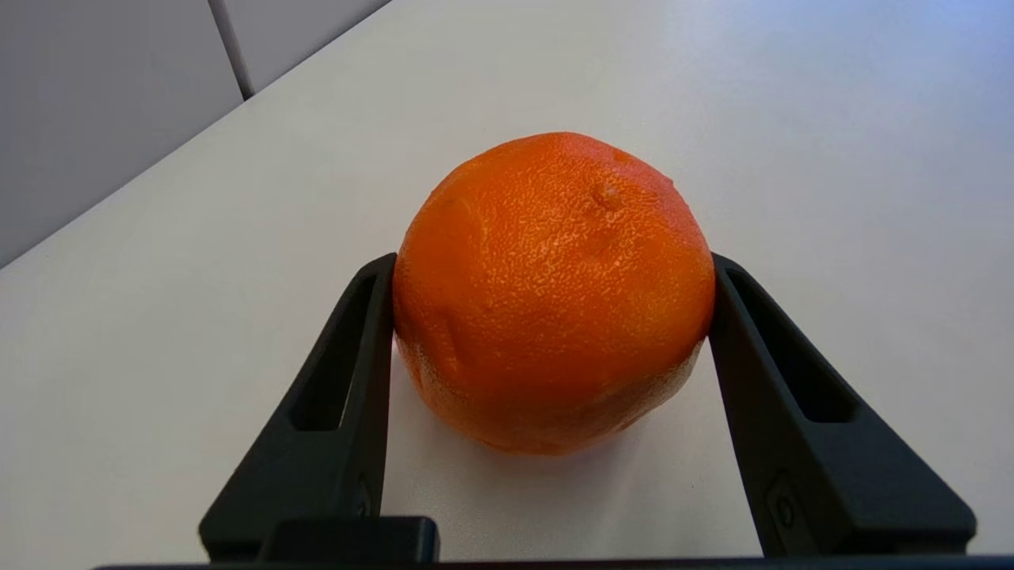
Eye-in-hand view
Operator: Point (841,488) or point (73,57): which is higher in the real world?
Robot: It's point (841,488).
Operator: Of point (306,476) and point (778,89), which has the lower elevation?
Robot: Point (778,89) is lower.
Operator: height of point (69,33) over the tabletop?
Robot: It's 2.0 in up.
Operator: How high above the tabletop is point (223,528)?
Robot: Its height is 2.9 in.
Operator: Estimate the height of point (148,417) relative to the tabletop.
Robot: Its height is 0.0 in.
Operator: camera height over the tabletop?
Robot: The camera is at 5.7 in.
